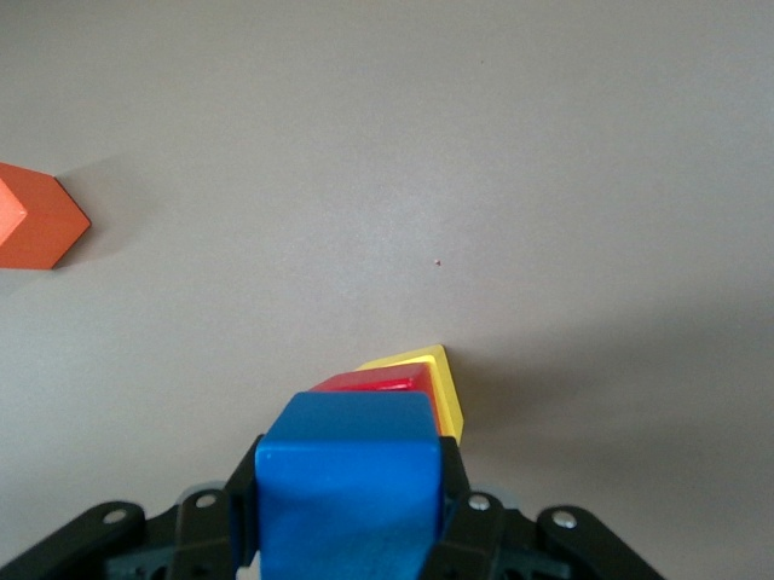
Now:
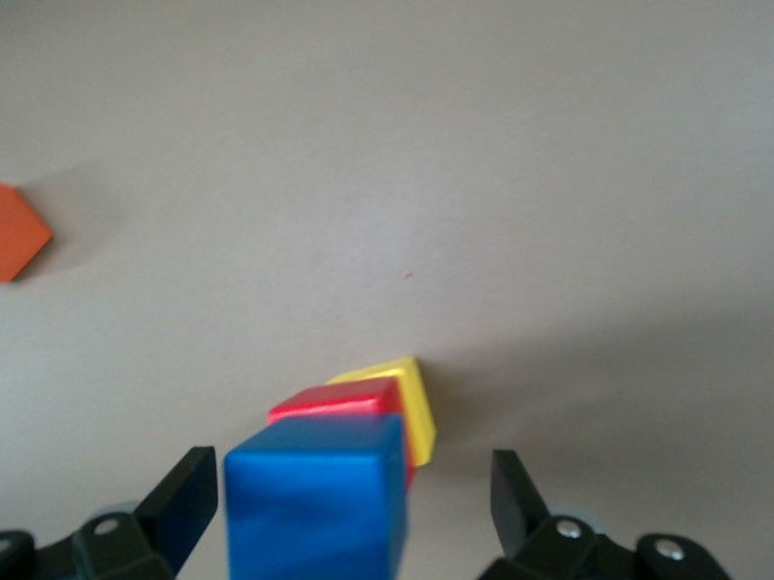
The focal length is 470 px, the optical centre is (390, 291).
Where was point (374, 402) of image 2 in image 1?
[406, 387]
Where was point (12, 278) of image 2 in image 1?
[52, 265]
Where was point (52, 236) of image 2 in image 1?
[90, 224]
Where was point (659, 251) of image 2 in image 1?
[697, 240]
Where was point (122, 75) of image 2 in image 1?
[157, 66]
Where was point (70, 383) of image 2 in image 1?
[107, 367]
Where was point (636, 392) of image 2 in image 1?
[671, 383]
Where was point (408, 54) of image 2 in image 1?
[439, 41]
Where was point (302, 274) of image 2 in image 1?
[332, 262]
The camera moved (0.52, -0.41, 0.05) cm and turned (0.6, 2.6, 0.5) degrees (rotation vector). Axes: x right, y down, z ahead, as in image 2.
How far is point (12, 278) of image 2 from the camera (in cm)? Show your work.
In image 1: (52, 265)
Lens distortion: small
Without the rotation = (52, 265) rotated by (-0.6, -2.6, -0.5) degrees = (19, 272)
Disparity in x = 19 − 12 = 7 px, too small to triangulate
Depth ≈ 31.8 cm
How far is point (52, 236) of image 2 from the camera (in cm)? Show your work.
In image 1: (90, 224)
Lens distortion: small
Without the rotation = (90, 224) rotated by (-0.6, -2.6, -0.5) degrees = (59, 230)
Disparity in x = 59 − 52 = 7 px, too small to triangulate
Depth ≈ 32.5 cm
